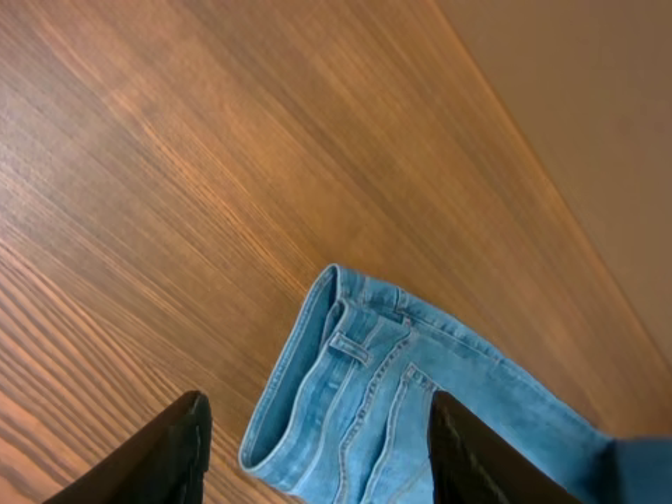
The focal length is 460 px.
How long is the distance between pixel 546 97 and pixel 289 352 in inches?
16.72

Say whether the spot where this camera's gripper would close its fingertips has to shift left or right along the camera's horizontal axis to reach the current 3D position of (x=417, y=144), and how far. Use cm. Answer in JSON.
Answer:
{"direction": "right", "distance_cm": 9.3}

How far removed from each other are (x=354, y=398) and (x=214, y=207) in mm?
206

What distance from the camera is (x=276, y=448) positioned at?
348 mm

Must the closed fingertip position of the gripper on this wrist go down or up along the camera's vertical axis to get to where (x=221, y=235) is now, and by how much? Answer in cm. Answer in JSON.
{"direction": "up", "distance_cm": 4.7}

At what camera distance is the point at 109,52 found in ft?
1.12

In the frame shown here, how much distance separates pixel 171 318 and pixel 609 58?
0.50 metres

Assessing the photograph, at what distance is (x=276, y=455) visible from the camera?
347mm

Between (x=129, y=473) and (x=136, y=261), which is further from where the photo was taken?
(x=136, y=261)

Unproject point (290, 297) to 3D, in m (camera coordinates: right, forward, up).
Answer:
(-0.041, 0.407, -0.041)

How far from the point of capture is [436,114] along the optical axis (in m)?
0.52

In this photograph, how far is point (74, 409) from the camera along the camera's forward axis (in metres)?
0.31

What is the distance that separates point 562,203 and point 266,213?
442 millimetres

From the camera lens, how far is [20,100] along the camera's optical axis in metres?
0.31

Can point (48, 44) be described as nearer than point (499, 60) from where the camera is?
Yes

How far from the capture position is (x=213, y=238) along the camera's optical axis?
37.4cm

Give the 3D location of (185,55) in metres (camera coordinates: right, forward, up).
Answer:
(-0.126, 0.374, 0.164)

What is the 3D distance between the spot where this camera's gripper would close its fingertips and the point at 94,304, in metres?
0.29

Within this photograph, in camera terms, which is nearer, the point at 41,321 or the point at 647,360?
the point at 41,321

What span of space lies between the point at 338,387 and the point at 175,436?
1.099ft

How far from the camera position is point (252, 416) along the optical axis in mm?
374

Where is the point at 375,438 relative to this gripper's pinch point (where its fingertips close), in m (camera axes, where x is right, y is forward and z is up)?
(0.040, 0.317, -0.136)

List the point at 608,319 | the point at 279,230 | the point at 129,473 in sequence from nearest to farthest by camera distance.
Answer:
the point at 129,473, the point at 279,230, the point at 608,319

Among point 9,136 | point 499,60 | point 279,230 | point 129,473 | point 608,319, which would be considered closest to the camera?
point 129,473

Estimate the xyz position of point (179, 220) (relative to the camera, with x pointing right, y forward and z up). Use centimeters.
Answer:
(-12.6, 36.1, 2.5)

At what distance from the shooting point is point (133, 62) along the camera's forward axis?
35.2cm

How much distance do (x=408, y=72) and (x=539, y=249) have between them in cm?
28.7
